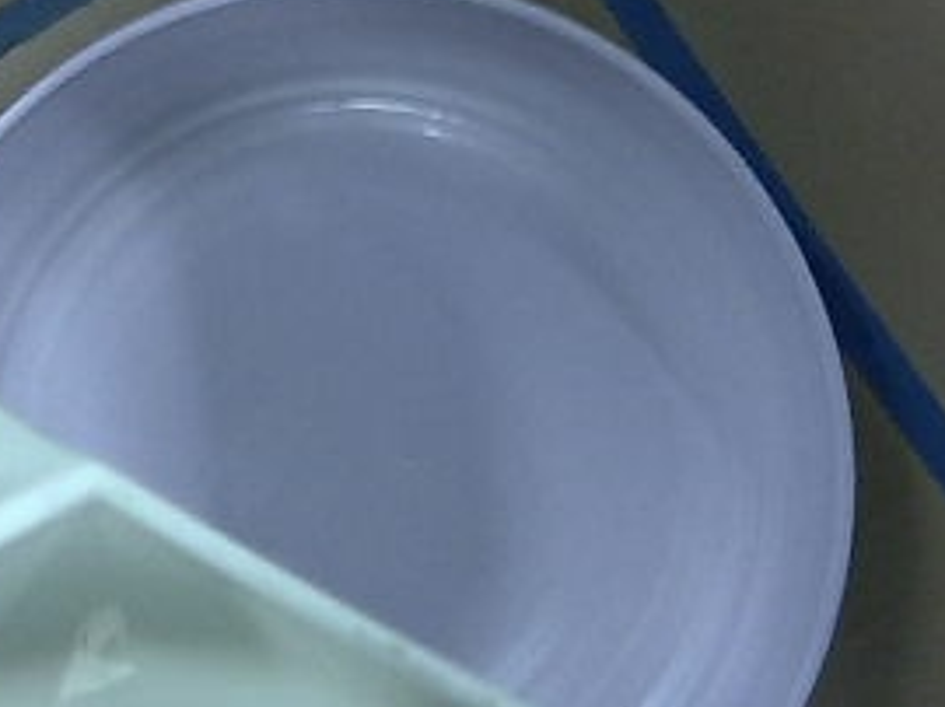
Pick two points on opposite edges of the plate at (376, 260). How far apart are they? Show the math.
Actual size ≈ 18.7 cm
Opposite edges: (60, 70), (834, 606)
Apparent size = √((834 − 60)² + (606 − 70)²) = 941 px
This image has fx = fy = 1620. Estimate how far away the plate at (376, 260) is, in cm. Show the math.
Depth = focal length × actual size ÷ apparent size = 1620 × 18.7 ÷ 941 = 32.2 cm
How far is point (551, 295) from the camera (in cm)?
34.1
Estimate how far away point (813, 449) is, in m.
0.322
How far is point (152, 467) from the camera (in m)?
0.339
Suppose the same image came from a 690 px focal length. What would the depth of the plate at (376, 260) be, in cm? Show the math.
Depth = focal length × actual size ÷ apparent size = 690 × 18.7 ÷ 941 = 13.7 cm
